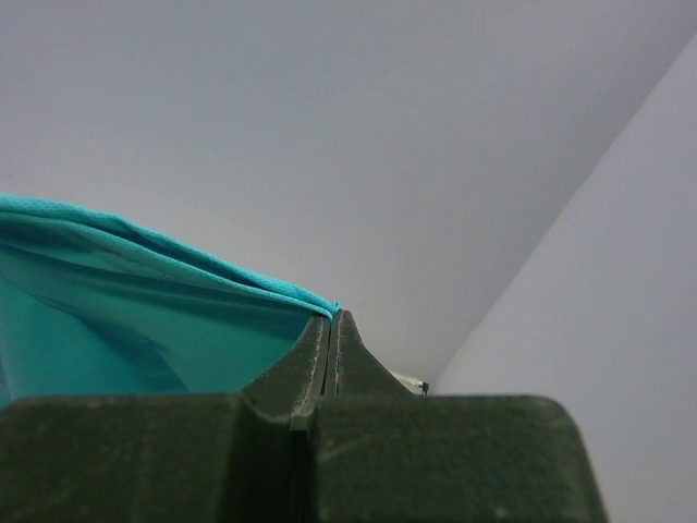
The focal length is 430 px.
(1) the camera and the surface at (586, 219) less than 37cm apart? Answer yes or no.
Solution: no
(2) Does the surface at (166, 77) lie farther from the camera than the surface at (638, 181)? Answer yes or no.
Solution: yes
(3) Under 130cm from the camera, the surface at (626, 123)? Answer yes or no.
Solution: yes
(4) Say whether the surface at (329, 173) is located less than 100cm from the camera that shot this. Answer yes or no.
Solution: yes
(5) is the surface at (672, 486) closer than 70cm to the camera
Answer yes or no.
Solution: yes
